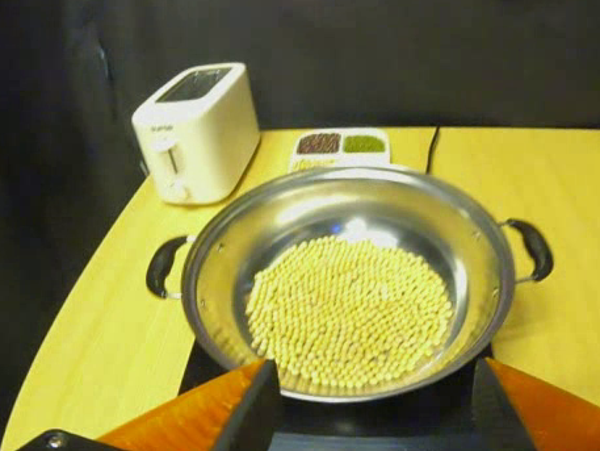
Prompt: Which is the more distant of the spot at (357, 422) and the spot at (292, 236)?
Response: The spot at (292, 236)

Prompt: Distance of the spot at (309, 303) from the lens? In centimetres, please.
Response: 38.4 cm

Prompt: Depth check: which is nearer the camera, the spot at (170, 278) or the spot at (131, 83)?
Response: The spot at (170, 278)

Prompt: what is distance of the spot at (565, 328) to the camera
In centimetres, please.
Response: 35.1 cm

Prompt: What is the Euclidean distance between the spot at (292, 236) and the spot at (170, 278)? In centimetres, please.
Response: 18.7 cm

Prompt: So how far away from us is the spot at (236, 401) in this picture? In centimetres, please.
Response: 12.1 cm

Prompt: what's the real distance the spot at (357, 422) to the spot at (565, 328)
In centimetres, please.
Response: 23.5 cm

